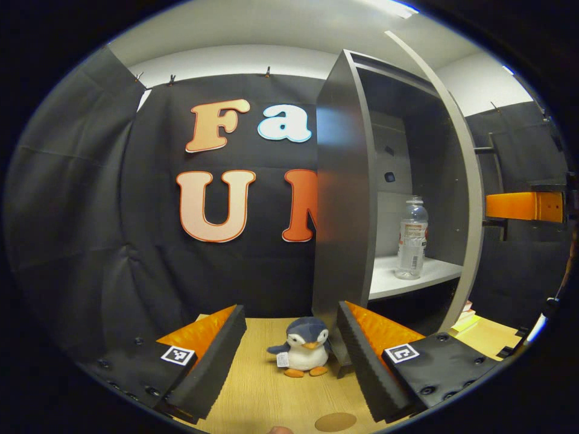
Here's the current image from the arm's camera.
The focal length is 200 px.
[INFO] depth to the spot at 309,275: 67.8cm
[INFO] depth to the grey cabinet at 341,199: 38.9cm
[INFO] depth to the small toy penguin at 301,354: 34.9cm
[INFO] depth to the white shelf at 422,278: 32.6cm
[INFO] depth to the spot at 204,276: 67.2cm
